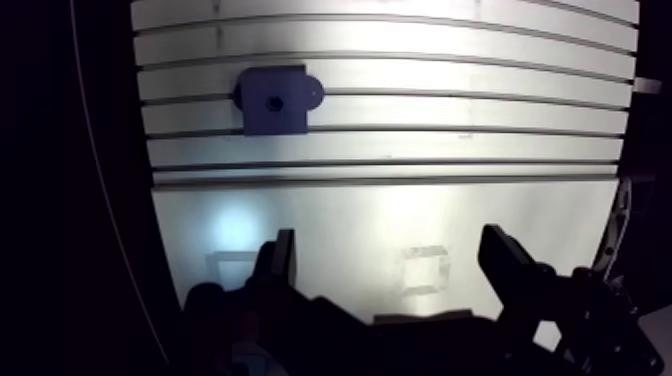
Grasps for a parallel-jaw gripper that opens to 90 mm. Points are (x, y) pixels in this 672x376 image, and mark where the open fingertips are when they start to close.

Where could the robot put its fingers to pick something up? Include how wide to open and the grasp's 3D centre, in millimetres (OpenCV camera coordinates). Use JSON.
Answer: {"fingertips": [[239, 69], [312, 71]], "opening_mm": 87, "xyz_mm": [-54, -145, 440]}

